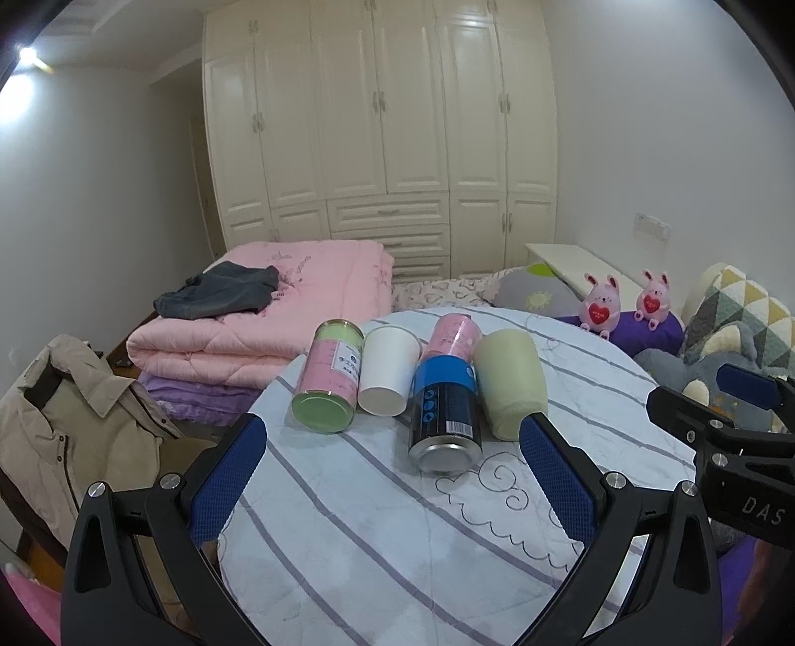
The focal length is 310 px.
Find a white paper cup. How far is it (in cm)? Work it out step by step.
Position in the image: (390, 355)
Edge pixels: (375, 414), (398, 327)
Apparent span = √((398 - 375)² + (414 - 327)²) = 90 px
Physical span ≈ 10.4 cm
Depth = focal length · physical span / apparent span = 310 · 10.4 / 90 = 35.8 cm
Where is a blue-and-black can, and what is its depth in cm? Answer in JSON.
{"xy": [445, 422], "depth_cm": 24.6}
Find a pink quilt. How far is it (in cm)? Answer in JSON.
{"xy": [329, 279], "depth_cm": 112.7}
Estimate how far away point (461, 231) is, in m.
1.956
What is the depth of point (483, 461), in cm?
26.9
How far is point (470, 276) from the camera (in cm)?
211.5
